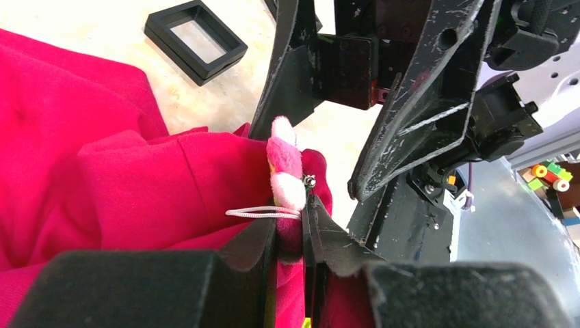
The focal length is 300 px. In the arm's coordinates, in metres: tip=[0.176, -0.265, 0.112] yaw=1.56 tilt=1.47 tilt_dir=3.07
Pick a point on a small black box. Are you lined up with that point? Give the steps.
Small black box: at (180, 51)
Going straight down, the gripper lands at: (220, 252)
Offset right in the picture: about -0.070 m
Offset up in the picture: about 0.161 m
Picture right, in the arm's axes = (cos(yaw), sin(yaw)) = (cos(1.56), sin(1.56)) = (0.011, 1.000)
Picture up, in the arm's axes = (-sin(yaw), cos(yaw)) = (-1.000, 0.011)
Move = offset right * picture right + offset up * picture up = -0.070 * (0.011, 1.000) + 0.161 * (-1.000, 0.011) = (-0.162, -0.068) m
Goal = tip + move = (0.176, -0.265) + (-0.162, -0.068) = (0.014, -0.333) m
Distance to move = sqrt((-0.162)^2 + (-0.068)^2) = 0.176 m
Lined up (within 0.02 m)? 0.176 >= 0.02, so no
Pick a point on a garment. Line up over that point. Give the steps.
Garment: at (113, 184)
Going straight down, the gripper lands at: (220, 252)
Offset right in the picture: about -0.078 m
Offset up in the picture: about -0.004 m
Picture right, in the arm's axes = (cos(yaw), sin(yaw)) = (cos(1.56), sin(1.56)) = (0.011, 1.000)
Picture up, in the arm's axes = (-sin(yaw), cos(yaw)) = (-1.000, 0.011)
Move = offset right * picture right + offset up * picture up = -0.078 * (0.011, 1.000) + (-0.004) * (-1.000, 0.011) = (0.003, -0.078) m
Goal = tip + move = (0.176, -0.265) + (0.003, -0.078) = (0.179, -0.343) m
Distance to move = sqrt(0.003^2 + (-0.078)^2) = 0.078 m
Already lined up (within 0.02 m)? 0.078 >= 0.02, so no
